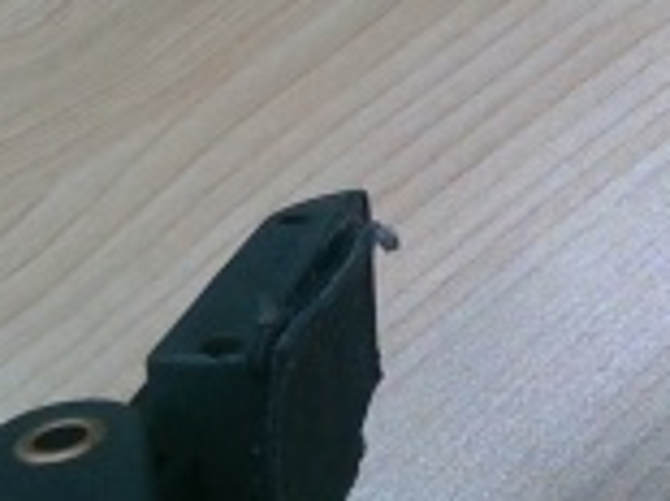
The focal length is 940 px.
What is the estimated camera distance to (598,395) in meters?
0.13

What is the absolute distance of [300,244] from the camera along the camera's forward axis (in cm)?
8.9

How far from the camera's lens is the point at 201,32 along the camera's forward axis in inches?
7.92

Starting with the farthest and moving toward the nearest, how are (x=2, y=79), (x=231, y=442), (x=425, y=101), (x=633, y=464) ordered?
(x=2, y=79), (x=425, y=101), (x=633, y=464), (x=231, y=442)

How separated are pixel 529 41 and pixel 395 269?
0.177ft

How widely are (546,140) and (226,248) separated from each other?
0.189ft

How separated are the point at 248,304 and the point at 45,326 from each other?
9.8 cm

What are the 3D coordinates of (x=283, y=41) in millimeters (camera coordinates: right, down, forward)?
(-10, -42, 193)

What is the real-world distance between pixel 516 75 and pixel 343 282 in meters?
0.09

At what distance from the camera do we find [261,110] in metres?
0.18

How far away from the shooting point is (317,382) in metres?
0.08

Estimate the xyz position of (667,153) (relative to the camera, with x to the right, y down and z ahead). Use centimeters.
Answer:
(5.5, -1.6, 14.9)

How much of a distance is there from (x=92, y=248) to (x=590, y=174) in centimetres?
8.7

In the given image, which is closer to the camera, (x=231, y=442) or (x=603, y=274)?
(x=231, y=442)

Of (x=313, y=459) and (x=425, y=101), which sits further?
(x=425, y=101)

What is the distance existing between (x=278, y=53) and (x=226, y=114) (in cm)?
1.7

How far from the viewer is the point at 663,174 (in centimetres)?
14.7

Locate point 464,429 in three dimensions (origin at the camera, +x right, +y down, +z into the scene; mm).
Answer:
(19, 26, 134)

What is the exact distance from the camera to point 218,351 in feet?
0.24

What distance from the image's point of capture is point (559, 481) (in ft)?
0.41

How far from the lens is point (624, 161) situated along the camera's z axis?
151 millimetres

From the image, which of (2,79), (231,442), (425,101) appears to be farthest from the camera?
(2,79)
